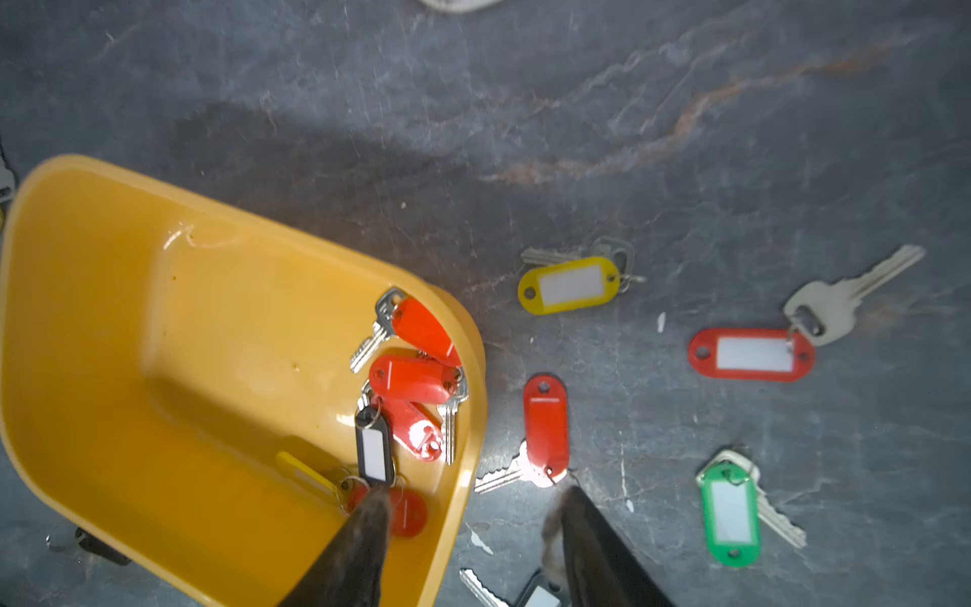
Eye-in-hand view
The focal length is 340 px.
Left/right direction to push the black-tagged key near <376, 466> to the yellow-tagged key near <581, 283>: right.
The vertical direction in the picture that takes the black-tagged key near <376, 466> to the red-tagged key near <770, 355> is up.
If the robot picked up the yellow-tagged key near <581, 283>, it would carry it to the red-tagged key near <770, 355> by moving it to the right in the frame.
The yellow-tagged key near <581, 283> is the target; the vertical direction the black-tagged key near <376, 466> needs to travel in the image is up.
